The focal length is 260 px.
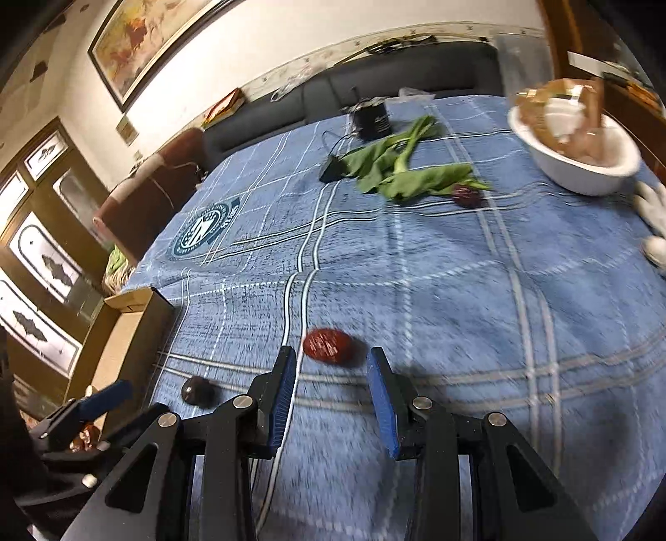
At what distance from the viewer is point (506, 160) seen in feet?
0.642

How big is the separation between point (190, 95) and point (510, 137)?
6.532 ft

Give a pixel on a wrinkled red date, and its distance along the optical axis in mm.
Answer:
[327,345], 142 mm

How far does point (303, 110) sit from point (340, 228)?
1.146m

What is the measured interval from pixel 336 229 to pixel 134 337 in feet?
0.741

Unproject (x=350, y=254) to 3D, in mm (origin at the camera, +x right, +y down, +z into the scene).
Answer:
(16, -25, 196)

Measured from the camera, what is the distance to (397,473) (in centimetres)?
9.9

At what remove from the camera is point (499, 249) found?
0.148m

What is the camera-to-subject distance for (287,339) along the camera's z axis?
0.570 ft

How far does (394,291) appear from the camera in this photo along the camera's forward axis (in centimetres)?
16.1

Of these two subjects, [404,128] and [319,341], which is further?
[404,128]

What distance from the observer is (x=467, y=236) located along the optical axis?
163 millimetres

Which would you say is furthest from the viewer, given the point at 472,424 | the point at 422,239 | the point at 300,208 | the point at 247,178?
the point at 247,178

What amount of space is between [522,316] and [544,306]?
0.056 feet

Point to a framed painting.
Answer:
(145, 42)

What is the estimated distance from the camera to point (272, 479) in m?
0.116

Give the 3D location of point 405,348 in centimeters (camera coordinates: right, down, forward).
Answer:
(4.3, 3.5, 13.8)

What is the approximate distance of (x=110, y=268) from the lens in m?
1.802

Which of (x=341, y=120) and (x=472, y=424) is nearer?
(x=472, y=424)
